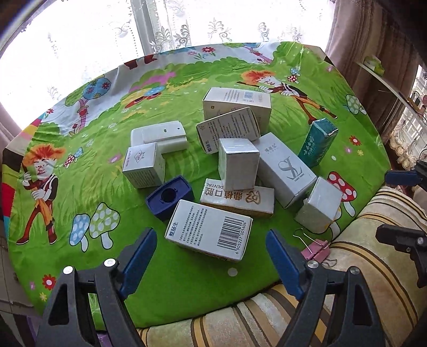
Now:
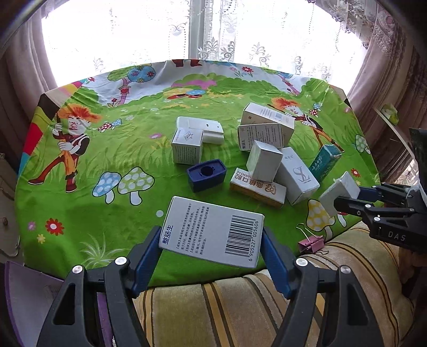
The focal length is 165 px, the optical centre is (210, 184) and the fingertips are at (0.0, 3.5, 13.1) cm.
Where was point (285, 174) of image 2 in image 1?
[270, 174]
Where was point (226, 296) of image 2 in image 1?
[214, 337]
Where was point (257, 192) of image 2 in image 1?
[235, 206]
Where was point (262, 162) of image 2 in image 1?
[233, 169]
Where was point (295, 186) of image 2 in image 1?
[284, 187]
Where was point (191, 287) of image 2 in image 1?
[181, 325]
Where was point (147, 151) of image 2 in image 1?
[109, 180]
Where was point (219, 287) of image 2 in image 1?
[207, 326]
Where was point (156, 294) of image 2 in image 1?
[149, 333]
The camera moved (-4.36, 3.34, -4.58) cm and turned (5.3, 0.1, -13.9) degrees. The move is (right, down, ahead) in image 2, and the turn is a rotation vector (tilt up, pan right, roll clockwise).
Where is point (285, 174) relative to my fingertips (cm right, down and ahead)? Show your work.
Match in image 1: (270, 174)
Lens distortion: small
With the camera's turn undone = (270, 174) rotated by (-5.3, -0.1, 13.9) degrees = (269, 204)
Shift in y = 204 - 174 = 30 px
Pixels from centre = 204 - 184 = 20 px
Depth = (focal length * move down - pixels from centre * move ahead) / shift = (165 * 3.34 - 20 * (-4.58)) / 30 = (551.1 - (-91.6)) / 30 = 642.7 / 30 = 21.4 cm
Right of the camera: about 10.6 cm
Down from the camera: about -1.3 cm
Offset = (right, down, depth) - fingertips = (10.6, -1.3, 21.4) - (0.0, 3.5, 13.1) = (10.6, -4.8, 8.3) cm
Would closing now pinch that exact spot? no
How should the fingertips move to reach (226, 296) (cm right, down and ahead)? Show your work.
Match in image 1: (214, 337)
Lens distortion: too large to triangulate
Depth: about 11.9 cm
Right of the camera: about 1.4 cm
Down from the camera: about 9.8 cm
Offset = (right, down, depth) - fingertips = (1.4, 9.8, 11.9) - (0.0, 3.5, 13.1) = (1.4, 6.3, -1.2) cm
Would closing now pinch that exact spot? no
